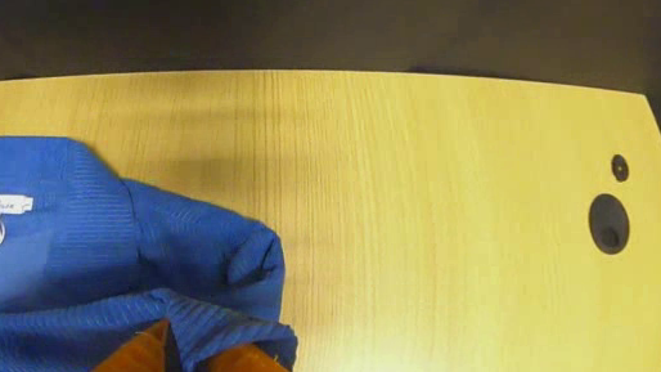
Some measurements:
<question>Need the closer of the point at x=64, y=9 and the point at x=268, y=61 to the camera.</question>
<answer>point at x=64, y=9</answer>
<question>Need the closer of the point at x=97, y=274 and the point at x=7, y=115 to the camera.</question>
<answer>point at x=97, y=274</answer>
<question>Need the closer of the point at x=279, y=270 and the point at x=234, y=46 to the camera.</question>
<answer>point at x=279, y=270</answer>
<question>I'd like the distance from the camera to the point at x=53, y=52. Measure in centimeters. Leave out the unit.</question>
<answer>24.2</answer>
